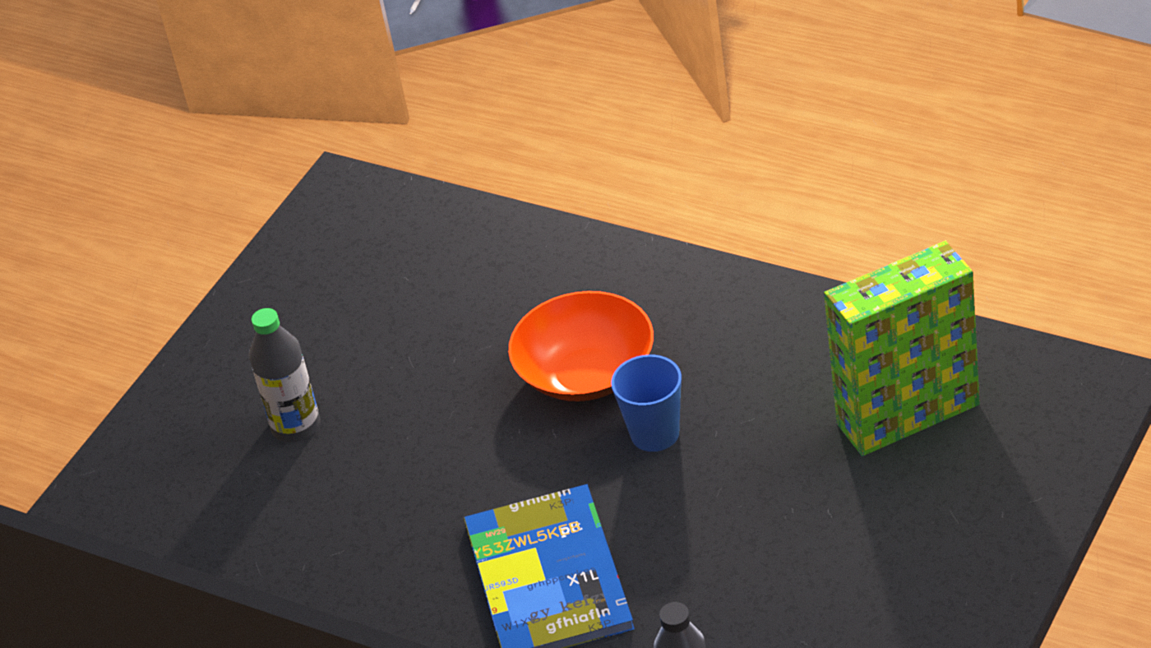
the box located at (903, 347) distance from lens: 313 cm
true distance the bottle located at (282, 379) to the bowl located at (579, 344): 37 cm
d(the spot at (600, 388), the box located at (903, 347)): 37 cm
